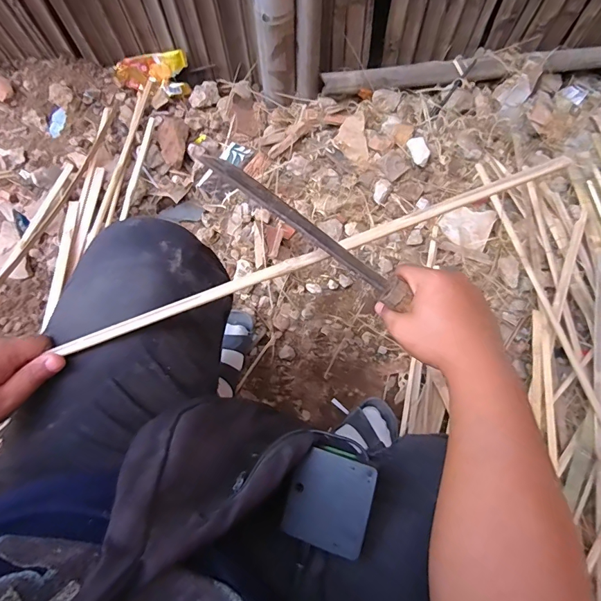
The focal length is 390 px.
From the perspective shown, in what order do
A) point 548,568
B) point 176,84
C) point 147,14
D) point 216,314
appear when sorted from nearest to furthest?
point 548,568 < point 216,314 < point 147,14 < point 176,84

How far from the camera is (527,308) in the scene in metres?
0.805

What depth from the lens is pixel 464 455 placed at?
302 mm

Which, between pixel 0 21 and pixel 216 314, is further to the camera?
pixel 0 21

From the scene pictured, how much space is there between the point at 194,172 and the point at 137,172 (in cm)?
11.9

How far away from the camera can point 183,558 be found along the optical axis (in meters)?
0.255

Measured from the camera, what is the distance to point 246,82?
35.33 inches

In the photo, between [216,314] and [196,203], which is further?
[196,203]

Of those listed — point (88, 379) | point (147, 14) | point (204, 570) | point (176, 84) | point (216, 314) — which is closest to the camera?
point (204, 570)

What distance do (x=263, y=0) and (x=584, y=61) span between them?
2.461 feet

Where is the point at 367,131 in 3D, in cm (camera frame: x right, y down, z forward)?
(14.5, -36.7, 84.6)

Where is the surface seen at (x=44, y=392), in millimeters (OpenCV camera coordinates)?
(-256, 92, 391)

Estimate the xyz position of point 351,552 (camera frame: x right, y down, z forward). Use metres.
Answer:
(0.043, 0.210, 0.327)

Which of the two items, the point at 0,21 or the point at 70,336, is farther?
the point at 0,21

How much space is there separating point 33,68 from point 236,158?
1.550 ft

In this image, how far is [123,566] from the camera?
0.752ft

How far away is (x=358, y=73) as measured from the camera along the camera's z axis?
84.1 cm

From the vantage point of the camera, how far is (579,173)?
84.1 centimetres

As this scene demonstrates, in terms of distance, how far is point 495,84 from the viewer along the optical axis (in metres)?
0.911

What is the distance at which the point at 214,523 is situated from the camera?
269 millimetres

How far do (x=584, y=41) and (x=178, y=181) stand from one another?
988mm

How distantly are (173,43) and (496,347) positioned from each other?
2.943 ft

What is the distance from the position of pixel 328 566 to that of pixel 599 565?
58.4cm
